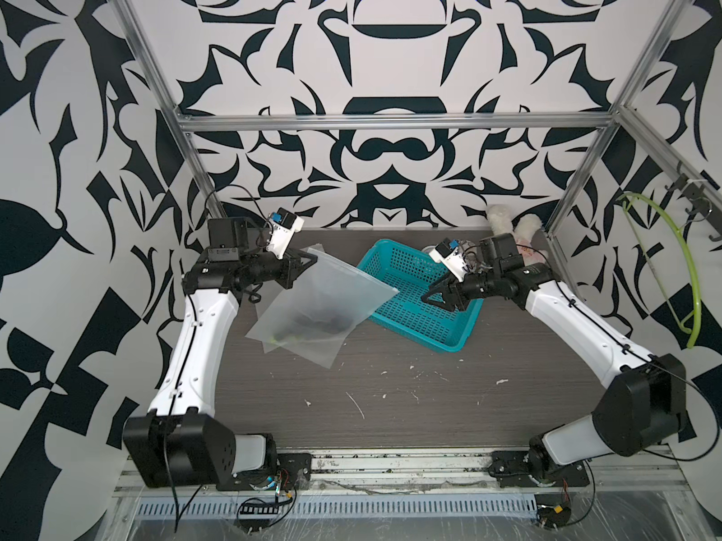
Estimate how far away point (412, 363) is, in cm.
91.4
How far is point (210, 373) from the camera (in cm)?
45.4
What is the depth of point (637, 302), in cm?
87.1
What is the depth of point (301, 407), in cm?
85.3
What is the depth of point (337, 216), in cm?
122.4
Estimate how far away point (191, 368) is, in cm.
43.4
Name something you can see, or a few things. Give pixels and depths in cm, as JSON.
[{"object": "green tube hoop", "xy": [634, 196], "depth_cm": 84.8}]
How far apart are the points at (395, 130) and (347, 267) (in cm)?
45.5
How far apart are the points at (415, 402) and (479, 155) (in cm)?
74.2
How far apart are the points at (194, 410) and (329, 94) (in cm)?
79.8
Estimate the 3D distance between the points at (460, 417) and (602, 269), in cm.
60.6
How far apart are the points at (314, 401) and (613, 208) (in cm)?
96.7
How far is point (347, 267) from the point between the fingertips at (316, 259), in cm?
7.5
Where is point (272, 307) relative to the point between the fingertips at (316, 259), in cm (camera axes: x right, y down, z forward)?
-11.9, 11.5, 7.7
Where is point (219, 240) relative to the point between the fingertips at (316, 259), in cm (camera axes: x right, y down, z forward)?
-13.3, -2.7, -17.1
